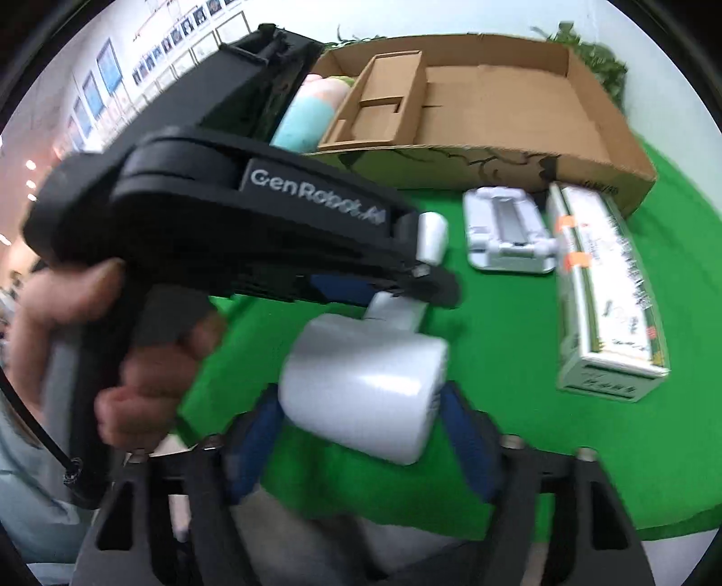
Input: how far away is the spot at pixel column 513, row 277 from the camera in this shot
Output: 149 millimetres
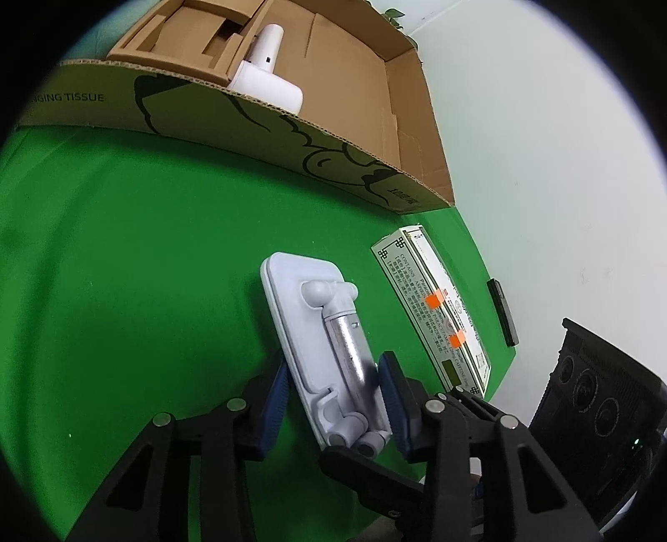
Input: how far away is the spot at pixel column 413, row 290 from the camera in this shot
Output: 206 millimetres
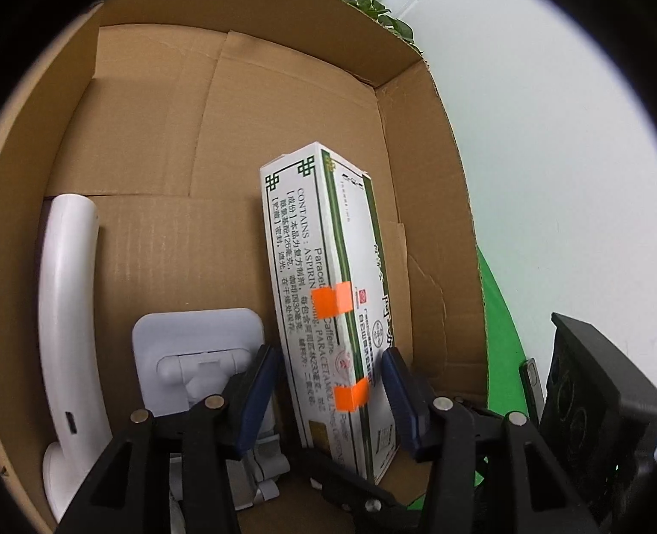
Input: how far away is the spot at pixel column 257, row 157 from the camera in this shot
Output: 155 millimetres
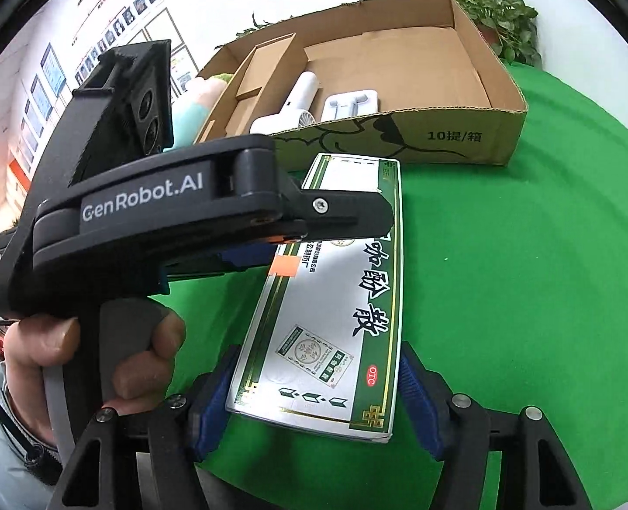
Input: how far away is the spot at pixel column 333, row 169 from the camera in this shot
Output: 170 millimetres
